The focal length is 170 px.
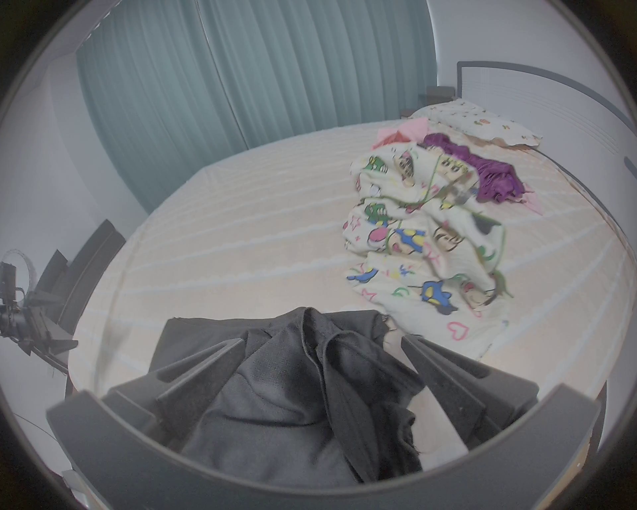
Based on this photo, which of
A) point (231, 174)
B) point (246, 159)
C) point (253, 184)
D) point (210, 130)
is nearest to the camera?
point (253, 184)

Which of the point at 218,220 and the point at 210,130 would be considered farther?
the point at 210,130

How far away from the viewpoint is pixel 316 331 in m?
0.147

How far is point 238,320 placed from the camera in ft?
0.616

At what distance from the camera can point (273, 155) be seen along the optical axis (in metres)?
0.702

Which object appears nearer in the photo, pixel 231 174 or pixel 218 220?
pixel 218 220

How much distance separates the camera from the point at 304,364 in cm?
13.5

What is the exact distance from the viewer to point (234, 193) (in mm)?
478

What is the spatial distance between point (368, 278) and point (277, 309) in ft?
0.362

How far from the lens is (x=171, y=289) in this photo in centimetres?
25.8

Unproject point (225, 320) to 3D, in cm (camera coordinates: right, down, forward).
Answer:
(-11.5, 8.0, 19.1)

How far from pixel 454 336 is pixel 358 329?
8.7 centimetres

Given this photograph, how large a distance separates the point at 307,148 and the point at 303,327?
72.9cm

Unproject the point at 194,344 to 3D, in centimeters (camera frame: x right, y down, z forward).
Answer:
(-14.0, 10.0, 15.5)

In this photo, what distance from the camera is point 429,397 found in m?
0.105

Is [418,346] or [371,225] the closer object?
[418,346]

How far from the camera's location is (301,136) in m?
0.898

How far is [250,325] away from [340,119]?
1557 millimetres

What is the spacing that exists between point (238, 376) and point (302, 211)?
0.925 ft

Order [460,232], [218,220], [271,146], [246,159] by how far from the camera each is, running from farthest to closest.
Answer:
1. [271,146]
2. [246,159]
3. [218,220]
4. [460,232]

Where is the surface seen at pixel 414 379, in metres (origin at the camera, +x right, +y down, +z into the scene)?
(0.073, 0.093, 0.102)

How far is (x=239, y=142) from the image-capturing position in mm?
1239

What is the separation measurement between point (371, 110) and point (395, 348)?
163.4cm
